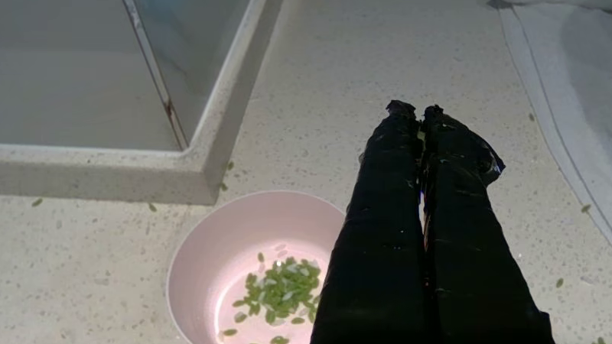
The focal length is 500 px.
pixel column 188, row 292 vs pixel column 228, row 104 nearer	pixel column 188, row 292
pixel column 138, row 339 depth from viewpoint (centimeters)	33.0
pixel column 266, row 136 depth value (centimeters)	44.1
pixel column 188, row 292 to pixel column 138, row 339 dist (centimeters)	4.8
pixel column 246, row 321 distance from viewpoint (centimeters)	32.4
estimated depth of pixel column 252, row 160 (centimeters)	42.4
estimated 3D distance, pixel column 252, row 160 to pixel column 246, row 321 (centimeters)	14.4
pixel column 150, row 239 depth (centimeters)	38.0
